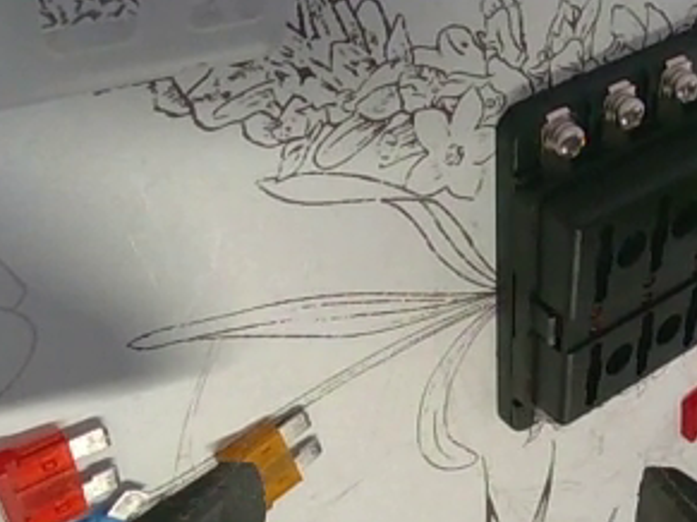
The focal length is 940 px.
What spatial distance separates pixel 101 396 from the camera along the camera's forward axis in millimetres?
155

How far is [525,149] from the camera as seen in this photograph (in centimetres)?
17.3

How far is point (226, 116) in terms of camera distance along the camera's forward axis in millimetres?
142

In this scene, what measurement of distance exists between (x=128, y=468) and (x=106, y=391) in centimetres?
1.8

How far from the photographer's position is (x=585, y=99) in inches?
6.86

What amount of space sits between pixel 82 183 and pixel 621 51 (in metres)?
0.10

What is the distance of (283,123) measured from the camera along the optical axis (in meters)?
0.15

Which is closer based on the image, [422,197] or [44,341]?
[44,341]

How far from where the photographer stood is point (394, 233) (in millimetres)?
172

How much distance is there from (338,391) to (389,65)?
66mm

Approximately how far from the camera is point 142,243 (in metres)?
0.14

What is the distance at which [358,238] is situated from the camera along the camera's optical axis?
0.17 meters

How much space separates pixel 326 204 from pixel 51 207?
0.04m

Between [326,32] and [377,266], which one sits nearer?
[326,32]

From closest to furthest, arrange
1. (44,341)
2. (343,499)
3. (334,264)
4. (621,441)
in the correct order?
(44,341)
(334,264)
(343,499)
(621,441)

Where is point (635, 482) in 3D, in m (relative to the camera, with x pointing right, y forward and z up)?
(0.092, 0.286, -0.070)

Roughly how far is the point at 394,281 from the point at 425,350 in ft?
0.07

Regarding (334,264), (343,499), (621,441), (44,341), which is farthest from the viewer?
(621,441)

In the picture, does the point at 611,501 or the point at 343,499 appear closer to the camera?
the point at 343,499

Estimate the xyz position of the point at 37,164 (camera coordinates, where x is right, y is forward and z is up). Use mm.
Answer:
(-40, 130, 12)

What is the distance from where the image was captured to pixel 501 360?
208 mm

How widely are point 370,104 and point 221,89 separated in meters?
0.03

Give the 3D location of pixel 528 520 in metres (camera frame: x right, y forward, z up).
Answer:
(0.051, 0.258, -0.074)
